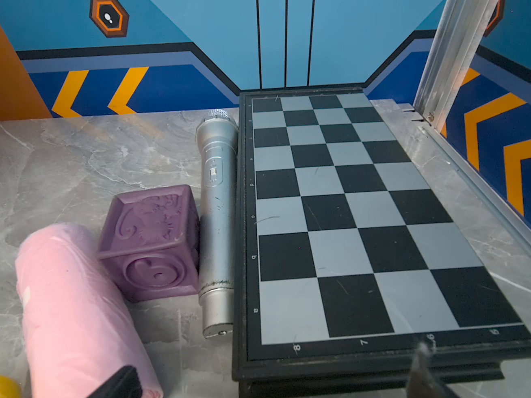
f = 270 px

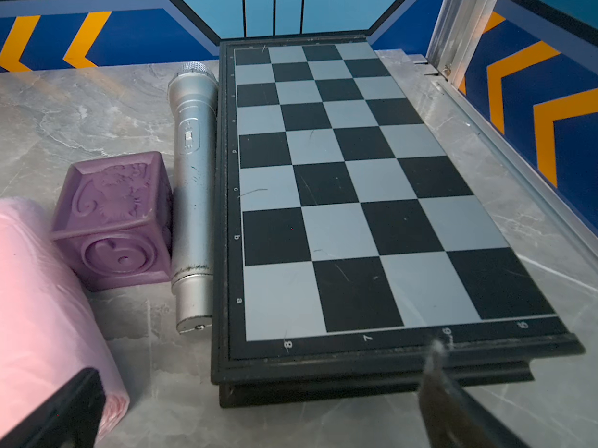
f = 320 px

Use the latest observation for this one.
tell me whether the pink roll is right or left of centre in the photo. left
